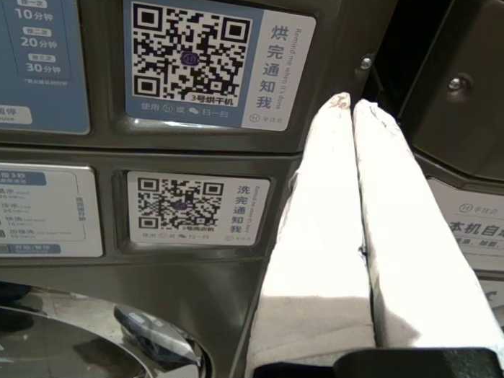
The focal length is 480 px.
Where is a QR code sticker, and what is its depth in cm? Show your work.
Pixel: (190, 42)
Edges: (132, 48), (245, 62)
Apparent size = sqrt((245 - 132)**2 + (62 - 48)**2) = 114 px
Physical size ~ 6.1 cm
Depth = focal length * physical size / apparent size = 480 * 6.1 / 114 = 25.7 cm
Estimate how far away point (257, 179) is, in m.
0.345
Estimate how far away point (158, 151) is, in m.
0.310
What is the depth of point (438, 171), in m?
0.368
